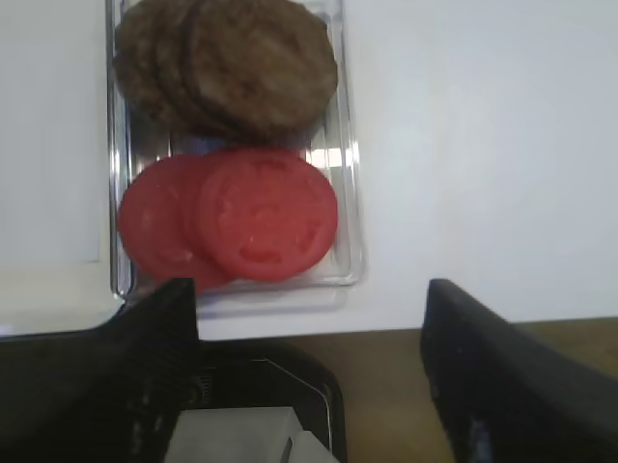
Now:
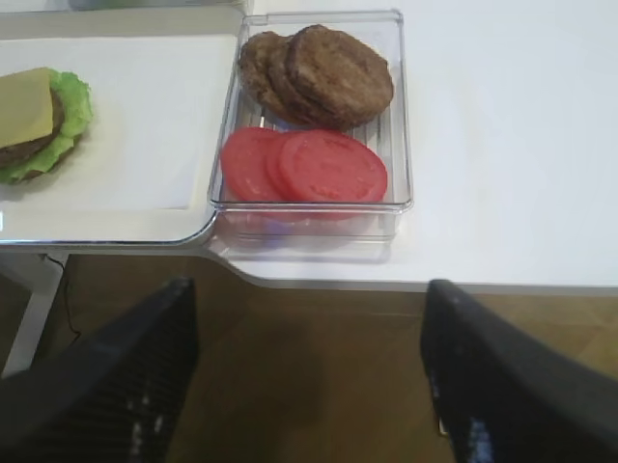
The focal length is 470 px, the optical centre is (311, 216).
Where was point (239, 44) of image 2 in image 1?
[112, 29]
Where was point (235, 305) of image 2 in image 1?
hidden
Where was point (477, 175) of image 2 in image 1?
[446, 178]
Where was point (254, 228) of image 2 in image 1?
hidden
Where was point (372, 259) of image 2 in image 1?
[326, 307]
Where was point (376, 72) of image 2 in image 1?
[311, 49]
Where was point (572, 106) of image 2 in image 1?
[569, 58]
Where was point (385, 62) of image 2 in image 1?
[324, 25]
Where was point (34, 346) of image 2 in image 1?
hidden
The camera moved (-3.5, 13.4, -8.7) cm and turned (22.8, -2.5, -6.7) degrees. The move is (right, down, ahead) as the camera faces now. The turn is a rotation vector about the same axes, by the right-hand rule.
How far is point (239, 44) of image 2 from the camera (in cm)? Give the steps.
In image 1: (112, 29)
Lens distortion: small
Corrected for the turn = (112, 29) rotated by (-22.8, 2.5, 6.7) degrees = (161, 208)
Shift in y = 208 - 44 = 164 px
Pixels from centre = 208 - 216 = -8 px
Depth = (focal length · move down - pixels from centre · move ahead) / shift = (470 · 13.4 - (-8) · (-8.7)) / 164 = (6298 - 69.6) / 164 = 6228.4 / 164 = 38.0 cm
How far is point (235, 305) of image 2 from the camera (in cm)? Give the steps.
In image 1: hidden, so can't triangulate
Depth by eye ≈ 126.8 cm
